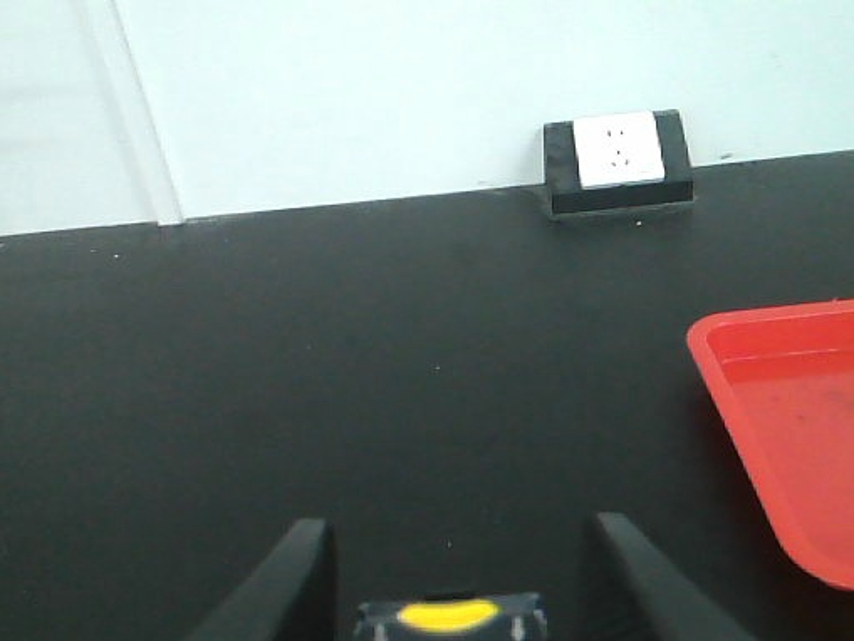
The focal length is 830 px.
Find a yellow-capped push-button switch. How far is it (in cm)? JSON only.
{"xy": [430, 616], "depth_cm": 10.5}
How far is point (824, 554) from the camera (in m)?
0.463
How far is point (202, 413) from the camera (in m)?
0.640
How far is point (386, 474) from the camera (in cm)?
56.1
